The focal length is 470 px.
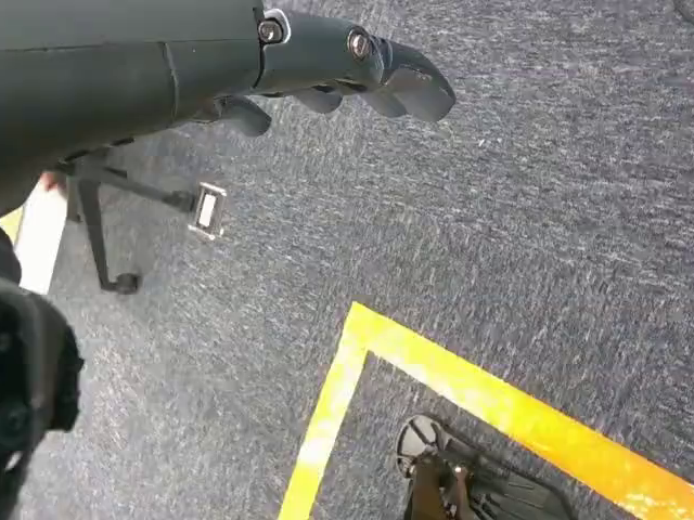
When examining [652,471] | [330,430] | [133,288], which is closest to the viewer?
[652,471]

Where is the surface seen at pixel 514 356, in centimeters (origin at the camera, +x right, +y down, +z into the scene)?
(18.9, 11.0, 52.8)

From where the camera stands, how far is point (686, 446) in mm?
427

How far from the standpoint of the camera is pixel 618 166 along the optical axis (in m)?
0.48

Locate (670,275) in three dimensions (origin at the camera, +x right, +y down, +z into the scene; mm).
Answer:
(307, 15, 445)

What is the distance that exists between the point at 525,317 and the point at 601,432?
13.4cm

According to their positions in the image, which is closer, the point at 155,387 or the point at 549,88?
the point at 549,88

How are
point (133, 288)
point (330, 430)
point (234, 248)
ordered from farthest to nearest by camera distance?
point (133, 288)
point (234, 248)
point (330, 430)

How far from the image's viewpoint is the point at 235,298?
862 mm

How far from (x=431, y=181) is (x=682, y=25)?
0.967ft

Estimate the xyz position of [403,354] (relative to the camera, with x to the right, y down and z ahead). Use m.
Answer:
(0.075, 0.127, 0.622)

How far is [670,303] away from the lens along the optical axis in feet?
1.46

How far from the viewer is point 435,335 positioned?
593 mm

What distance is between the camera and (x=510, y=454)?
52.2 centimetres

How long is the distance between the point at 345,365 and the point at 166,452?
550mm

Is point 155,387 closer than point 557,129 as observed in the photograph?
No

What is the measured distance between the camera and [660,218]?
453 millimetres

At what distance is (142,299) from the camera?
3.611 feet

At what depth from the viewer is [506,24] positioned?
0.56 meters

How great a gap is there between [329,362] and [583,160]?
1.422ft

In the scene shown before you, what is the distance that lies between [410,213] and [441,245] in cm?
6.5

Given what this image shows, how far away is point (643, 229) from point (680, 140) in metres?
0.09
